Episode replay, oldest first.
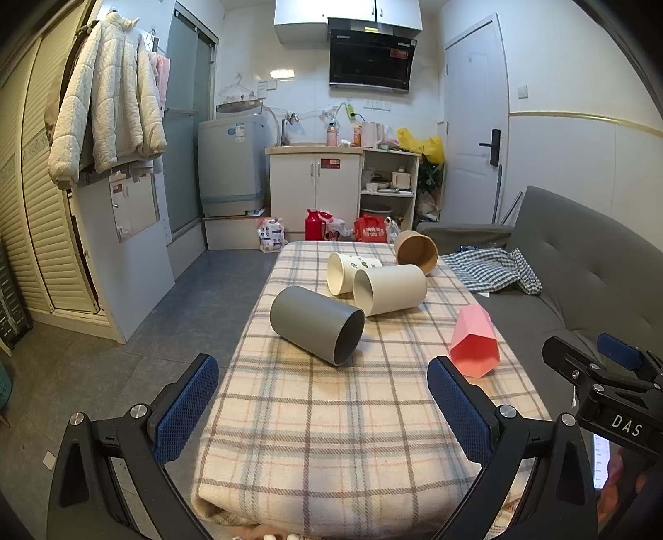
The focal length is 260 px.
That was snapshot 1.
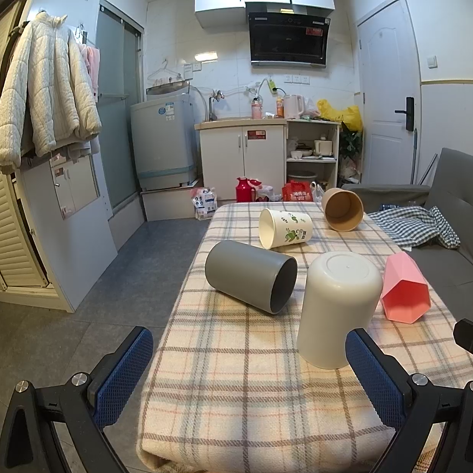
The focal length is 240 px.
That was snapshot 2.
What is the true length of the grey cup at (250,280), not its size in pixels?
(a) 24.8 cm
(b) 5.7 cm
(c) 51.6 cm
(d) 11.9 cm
(d) 11.9 cm
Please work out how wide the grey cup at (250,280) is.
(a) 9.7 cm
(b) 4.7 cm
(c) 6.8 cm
(c) 6.8 cm
